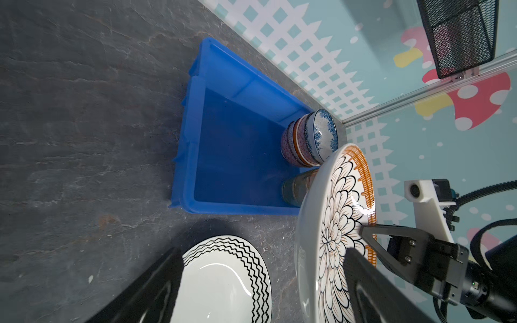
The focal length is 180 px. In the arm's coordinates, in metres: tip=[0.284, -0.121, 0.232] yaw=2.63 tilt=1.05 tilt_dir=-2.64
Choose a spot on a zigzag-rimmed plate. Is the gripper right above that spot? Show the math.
Zigzag-rimmed plate: pixel (221, 279)
Going straight down, the gripper lands at: (148, 242)
Offset right in the picture ~ 0.108 m
Offset up in the picture ~ -0.054 m
Picture right, in the arm's axes = (cos(yaw), sin(yaw)) = (cos(2.63), sin(2.63)) = (-0.872, 0.490)
Picture up, in the arm's axes = (-sin(yaw), cos(yaw)) = (-0.490, -0.872)
Move = offset right * picture right + offset up * picture up = 0.108 * (-0.872, 0.490) + (-0.054) * (-0.490, -0.872) = (-0.068, 0.100) m
Target = tip + move = (0.284, -0.121) + (-0.068, 0.100) = (0.216, -0.021) m
Distance to move = sqrt((-0.068)**2 + 0.100**2) = 0.121 m
Lined up (within 0.02 m)? 0.121 >= 0.02, so no
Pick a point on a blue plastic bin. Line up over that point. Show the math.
Blue plastic bin: pixel (232, 156)
Going straight down, the gripper lands at: (148, 242)
Offset right in the picture ~ 0.120 m
Offset up in the picture ~ 0.144 m
Picture right, in the arm's axes = (cos(yaw), sin(yaw)) = (cos(2.63), sin(2.63)) = (-0.872, 0.490)
Picture up, in the arm's axes = (-sin(yaw), cos(yaw)) = (-0.490, -0.872)
Move = offset right * picture right + offset up * picture up = 0.120 * (-0.872, 0.490) + 0.144 * (-0.490, -0.872) = (-0.175, -0.067) m
Target = tip + move = (0.284, -0.121) + (-0.175, -0.067) = (0.109, -0.188) m
Distance to move = sqrt((-0.175)**2 + (-0.067)**2) = 0.187 m
Lined up before the move (within 0.02 m)? 0.187 >= 0.02, so no
